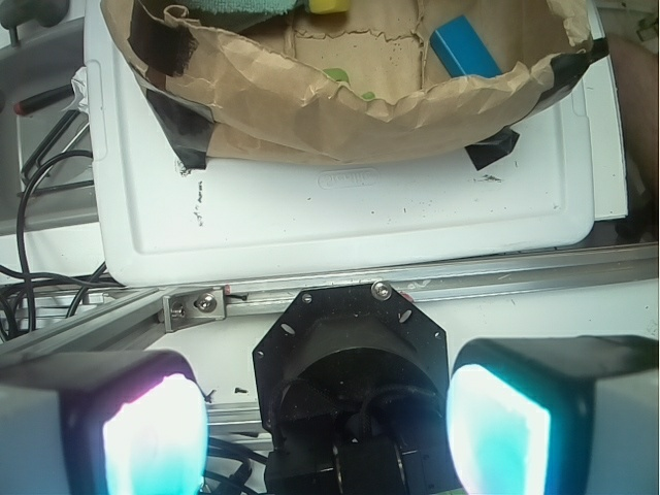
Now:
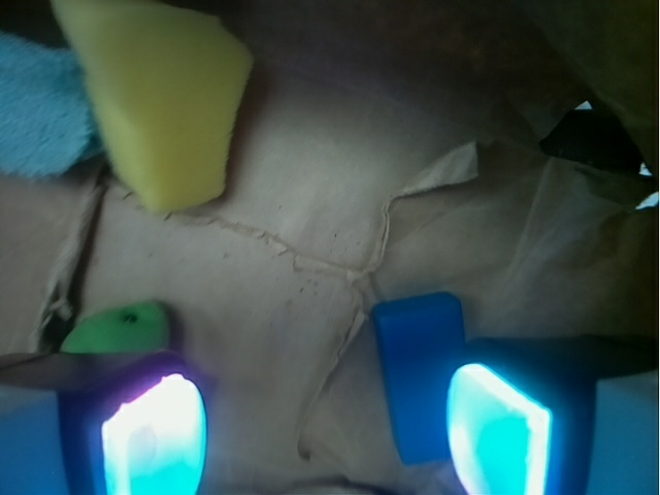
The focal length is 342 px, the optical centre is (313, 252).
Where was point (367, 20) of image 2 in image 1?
out of view
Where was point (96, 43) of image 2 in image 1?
out of view
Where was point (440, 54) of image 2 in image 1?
out of view
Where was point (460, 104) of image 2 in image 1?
out of view
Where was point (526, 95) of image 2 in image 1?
out of view
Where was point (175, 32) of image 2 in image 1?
out of view
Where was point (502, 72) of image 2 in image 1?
out of view
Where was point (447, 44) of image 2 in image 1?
out of view
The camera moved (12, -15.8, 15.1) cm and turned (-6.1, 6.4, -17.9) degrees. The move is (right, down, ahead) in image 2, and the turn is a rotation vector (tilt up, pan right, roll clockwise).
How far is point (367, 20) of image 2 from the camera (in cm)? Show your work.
In image 1: out of view, so can't triangulate
Depth: about 10.9 cm
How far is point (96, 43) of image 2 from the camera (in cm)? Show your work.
In image 1: out of view, so can't triangulate
Depth: about 6.9 cm
